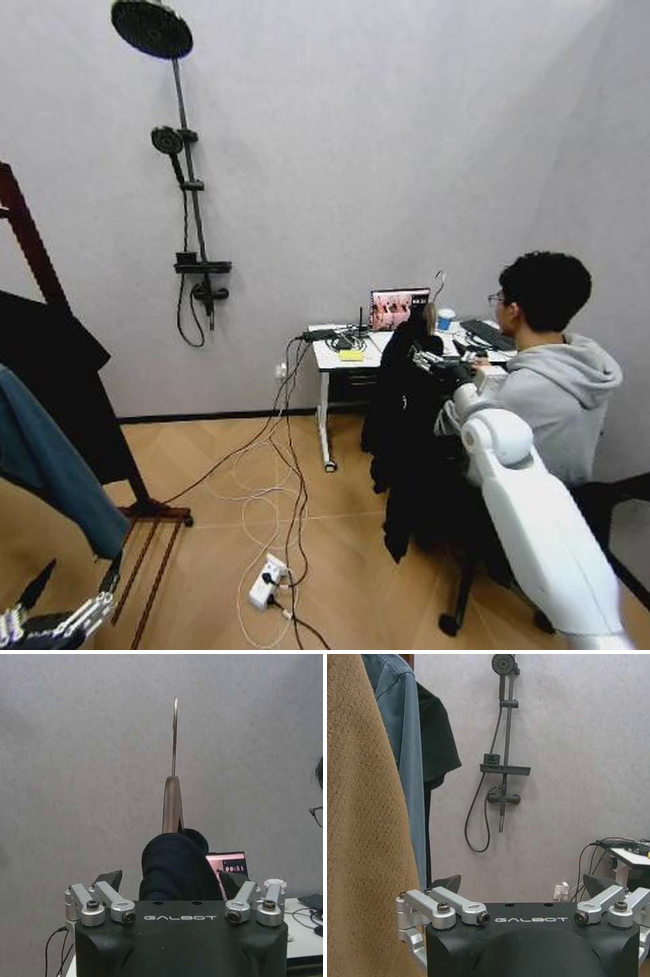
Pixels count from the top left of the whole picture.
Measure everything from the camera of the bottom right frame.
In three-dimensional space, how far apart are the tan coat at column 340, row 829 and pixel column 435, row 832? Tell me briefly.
Best guess: 1.43 meters.
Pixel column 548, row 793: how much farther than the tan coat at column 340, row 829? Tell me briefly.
by 1.33 meters
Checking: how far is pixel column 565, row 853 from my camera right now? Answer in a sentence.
It's roughly 1.58 meters from the lens.
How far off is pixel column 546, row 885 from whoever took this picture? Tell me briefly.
Close to 1.61 meters.
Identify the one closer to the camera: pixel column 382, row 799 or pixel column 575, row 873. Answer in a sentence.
That's pixel column 382, row 799.
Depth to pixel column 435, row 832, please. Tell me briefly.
Roughly 1.64 meters from the viewpoint.
